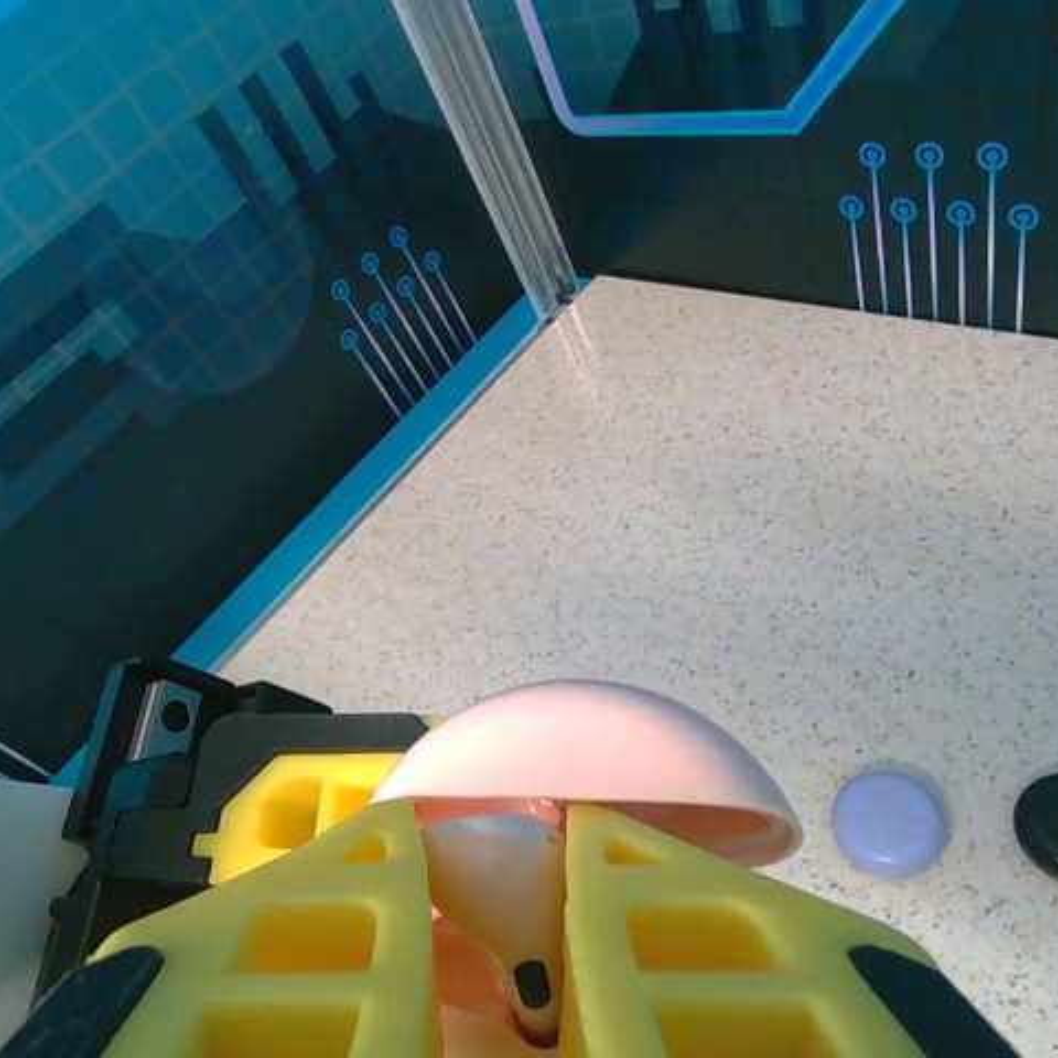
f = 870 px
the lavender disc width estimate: 5 cm
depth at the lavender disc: 40 cm
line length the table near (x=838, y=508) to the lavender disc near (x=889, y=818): 21 cm
